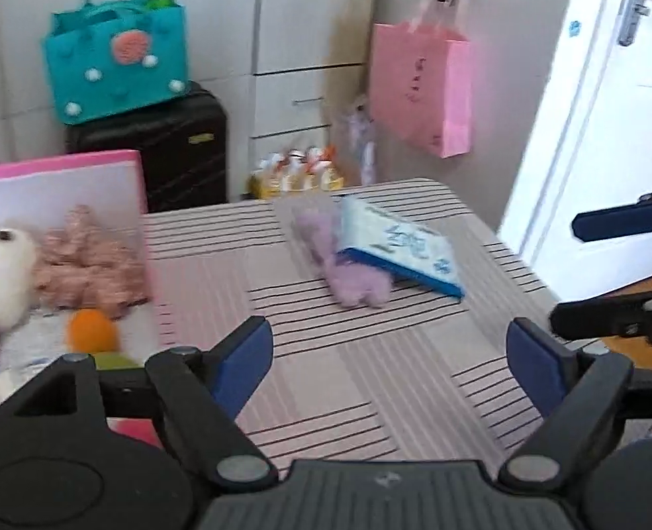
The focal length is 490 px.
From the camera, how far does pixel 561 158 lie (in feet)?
3.08

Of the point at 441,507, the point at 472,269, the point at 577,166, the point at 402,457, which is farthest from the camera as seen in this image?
the point at 577,166

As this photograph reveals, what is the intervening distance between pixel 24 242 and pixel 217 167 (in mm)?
762

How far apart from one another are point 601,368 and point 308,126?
1398 mm

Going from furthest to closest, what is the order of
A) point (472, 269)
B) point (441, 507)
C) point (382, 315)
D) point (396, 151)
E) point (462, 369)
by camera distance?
point (396, 151) > point (472, 269) > point (382, 315) > point (462, 369) > point (441, 507)

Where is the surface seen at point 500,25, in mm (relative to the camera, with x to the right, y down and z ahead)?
(346, -480, 867)

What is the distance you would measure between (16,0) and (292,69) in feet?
2.48

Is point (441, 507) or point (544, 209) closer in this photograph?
point (441, 507)

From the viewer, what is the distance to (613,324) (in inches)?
7.12

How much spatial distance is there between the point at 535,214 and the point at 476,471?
1.07 m

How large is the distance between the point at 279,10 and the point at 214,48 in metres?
0.19

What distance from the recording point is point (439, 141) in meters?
1.02

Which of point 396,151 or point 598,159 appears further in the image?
point 396,151

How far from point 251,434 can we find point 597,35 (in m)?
0.90

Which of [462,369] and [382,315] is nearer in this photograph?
[462,369]

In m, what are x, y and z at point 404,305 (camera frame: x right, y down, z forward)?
(0.069, 0.036, 0.434)

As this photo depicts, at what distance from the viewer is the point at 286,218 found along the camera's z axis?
0.52 m

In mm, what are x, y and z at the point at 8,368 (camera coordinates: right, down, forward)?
(-249, 86, 321)

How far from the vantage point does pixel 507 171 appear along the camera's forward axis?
95.9 centimetres

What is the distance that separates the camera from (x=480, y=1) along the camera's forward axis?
90.0cm

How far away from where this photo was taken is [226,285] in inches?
16.96

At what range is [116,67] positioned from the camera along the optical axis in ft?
2.82

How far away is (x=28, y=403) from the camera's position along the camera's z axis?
0.08 metres
